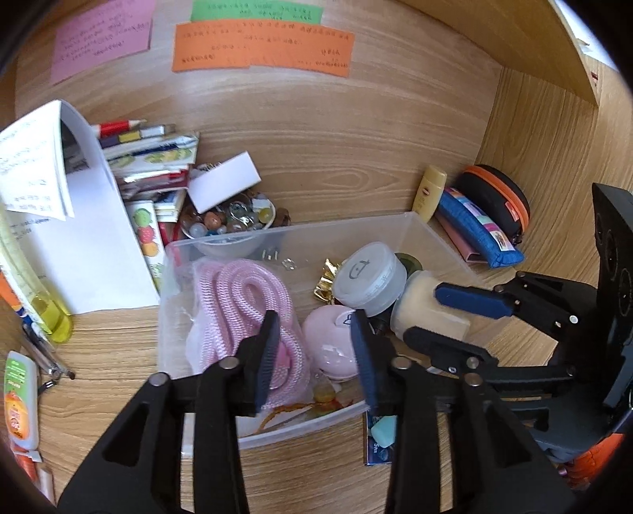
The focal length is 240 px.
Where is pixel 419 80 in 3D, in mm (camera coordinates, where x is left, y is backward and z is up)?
(-151, -262, 254)

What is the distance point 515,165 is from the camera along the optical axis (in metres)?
0.307

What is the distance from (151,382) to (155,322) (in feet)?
0.563

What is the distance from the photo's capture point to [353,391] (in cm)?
17.8

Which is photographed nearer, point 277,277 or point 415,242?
point 277,277

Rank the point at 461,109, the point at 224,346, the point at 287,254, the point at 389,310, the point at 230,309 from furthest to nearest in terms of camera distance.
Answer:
the point at 461,109, the point at 287,254, the point at 389,310, the point at 230,309, the point at 224,346

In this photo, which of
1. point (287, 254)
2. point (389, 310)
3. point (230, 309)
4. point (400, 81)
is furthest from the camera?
point (400, 81)

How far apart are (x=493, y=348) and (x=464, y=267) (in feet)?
0.408

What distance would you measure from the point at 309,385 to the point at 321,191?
26.4 centimetres

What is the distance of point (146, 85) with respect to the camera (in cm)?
16.6

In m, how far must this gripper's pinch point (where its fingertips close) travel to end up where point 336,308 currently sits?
0.056

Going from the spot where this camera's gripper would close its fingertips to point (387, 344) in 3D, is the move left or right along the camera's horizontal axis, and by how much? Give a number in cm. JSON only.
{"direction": "right", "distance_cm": 2.9}

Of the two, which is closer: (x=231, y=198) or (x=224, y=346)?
(x=224, y=346)

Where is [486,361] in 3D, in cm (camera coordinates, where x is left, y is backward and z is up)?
(-8.6, -9.3, -5.4)

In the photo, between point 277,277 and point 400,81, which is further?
point 400,81

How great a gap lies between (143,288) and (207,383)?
0.186 meters

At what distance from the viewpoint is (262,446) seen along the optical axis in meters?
0.134

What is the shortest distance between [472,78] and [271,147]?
1.194ft

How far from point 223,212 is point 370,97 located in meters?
0.238

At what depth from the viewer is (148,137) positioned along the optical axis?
16.9cm

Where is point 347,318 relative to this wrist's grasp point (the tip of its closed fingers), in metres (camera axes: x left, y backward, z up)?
(-0.022, -0.036, -0.009)

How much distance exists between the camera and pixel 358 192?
365mm

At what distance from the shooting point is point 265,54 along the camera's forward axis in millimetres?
195

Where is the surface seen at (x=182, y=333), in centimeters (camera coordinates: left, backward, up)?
(9.3, -14.5, -5.4)

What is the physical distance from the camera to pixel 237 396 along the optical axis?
0.066 m

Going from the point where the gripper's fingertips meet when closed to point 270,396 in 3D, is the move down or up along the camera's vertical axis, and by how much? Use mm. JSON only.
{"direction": "down", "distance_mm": 46}

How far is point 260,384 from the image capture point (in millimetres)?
74
